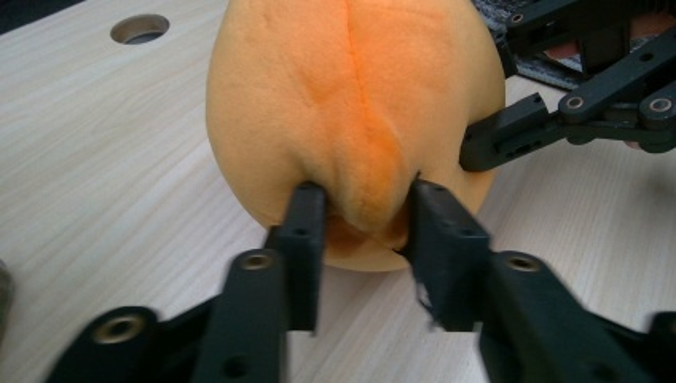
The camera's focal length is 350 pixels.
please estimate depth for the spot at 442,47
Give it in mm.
111 millimeters

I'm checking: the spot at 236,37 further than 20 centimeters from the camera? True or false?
false

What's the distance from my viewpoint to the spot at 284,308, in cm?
6.3 centimeters

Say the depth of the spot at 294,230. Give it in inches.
3.0 inches

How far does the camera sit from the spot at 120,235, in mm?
185 millimeters

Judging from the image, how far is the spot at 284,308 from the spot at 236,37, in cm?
7.4 centimeters

